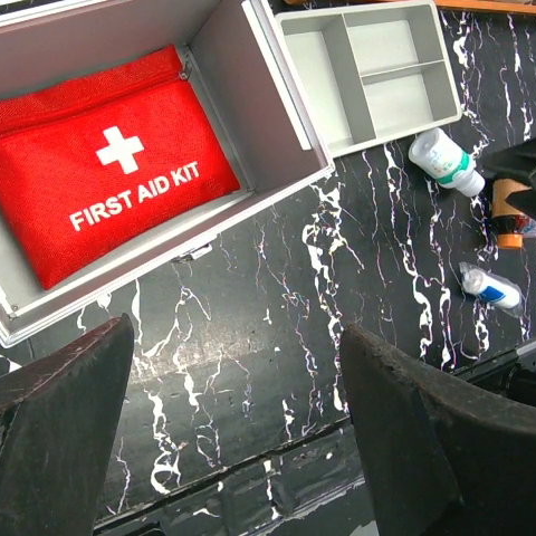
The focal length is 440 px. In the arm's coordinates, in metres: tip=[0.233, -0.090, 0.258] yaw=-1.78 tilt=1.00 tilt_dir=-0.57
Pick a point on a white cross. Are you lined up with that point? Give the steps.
White cross: pixel (121, 150)
Spot straight below the gripper: (98, 302)
Error right in the image ≈ 0.008 m
Error up in the image ≈ 0.118 m
Image right, in the arm's axes = (cos(yaw), sin(yaw)) = (cos(-1.78), sin(-1.78)) = (-0.208, -0.978)
Image up, in the arm's axes = (-sin(yaw), cos(yaw)) = (0.978, -0.208)
Move = error right * image right + error up * image up = 0.008 * (-0.208, -0.978) + 0.118 * (0.978, -0.208) = (0.114, -0.032) m
Goal = tip + move = (0.233, -0.090) + (0.114, -0.032) = (0.347, -0.122) m
Distance to move = sqrt(0.114^2 + (-0.032)^2) = 0.118 m
Lined up (within 0.02 m)? 0.118 >= 0.02, so no
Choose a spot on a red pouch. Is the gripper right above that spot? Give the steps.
Red pouch: pixel (98, 156)
Spot straight below the gripper: (98, 302)
Error right in the image ≈ -0.009 m
Error up in the image ≈ 0.111 m
Image right, in the arm's axes = (cos(yaw), sin(yaw)) = (cos(-1.78), sin(-1.78)) = (-0.208, -0.978)
Image up, in the arm's axes = (-sin(yaw), cos(yaw)) = (0.978, -0.208)
Move = error right * image right + error up * image up = -0.009 * (-0.208, -0.978) + 0.111 * (0.978, -0.208) = (0.110, -0.014) m
Goal = tip + move = (0.233, -0.090) + (0.110, -0.014) = (0.343, -0.104) m
Distance to move = sqrt(0.110^2 + (-0.014)^2) = 0.111 m
Lined up (within 0.02 m)? 0.111 >= 0.02, so no
